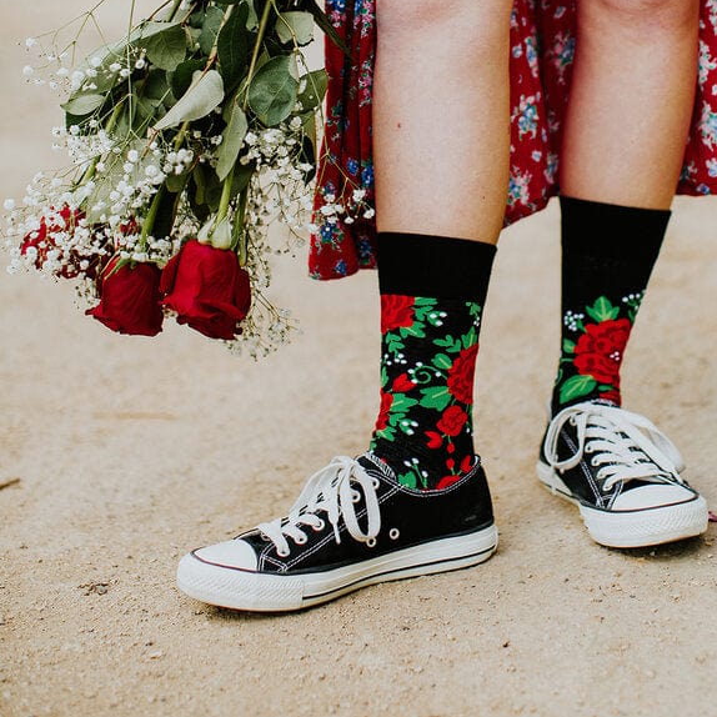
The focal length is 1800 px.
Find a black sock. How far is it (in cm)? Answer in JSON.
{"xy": [427, 354], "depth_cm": 143.4}
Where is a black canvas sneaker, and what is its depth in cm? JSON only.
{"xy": [345, 538], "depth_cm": 140.3}
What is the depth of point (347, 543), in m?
1.403
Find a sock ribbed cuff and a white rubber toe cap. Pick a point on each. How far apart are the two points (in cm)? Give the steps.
Sock ribbed cuff: at (434, 266), depth ≈ 143.3 cm
White rubber toe cap: at (651, 496), depth ≈ 145.0 cm
Difference across the image ≈ 25.6 cm
Depth difference = 145.0 - 143.3 = 1.7 cm
Distance = √(difference across the image² + depth difference²) = √(25.6² + 1.7²) = 25.7 cm
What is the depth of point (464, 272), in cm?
143.5
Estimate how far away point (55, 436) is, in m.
1.703
